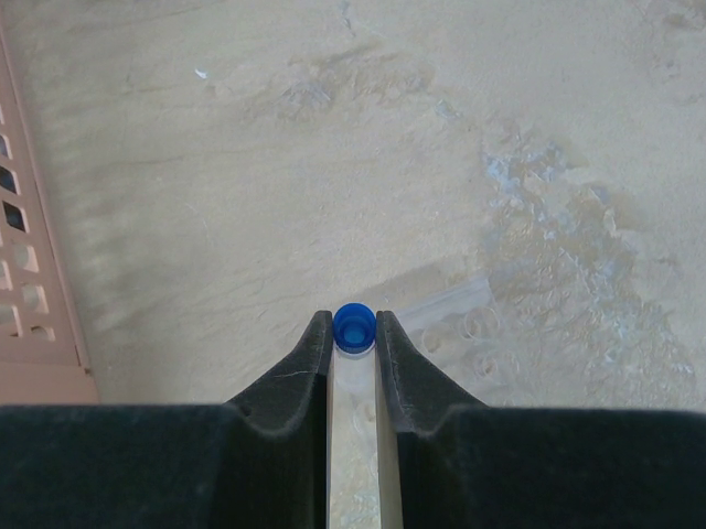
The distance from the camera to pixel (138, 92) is 27 centimetres.
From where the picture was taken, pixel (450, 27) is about 27 centimetres away.
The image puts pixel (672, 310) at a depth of 23 centimetres.
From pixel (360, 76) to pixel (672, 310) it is 20 centimetres.
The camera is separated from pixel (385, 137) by 25 centimetres.
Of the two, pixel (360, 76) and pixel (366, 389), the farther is pixel (360, 76).
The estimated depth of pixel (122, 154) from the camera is 26 centimetres.
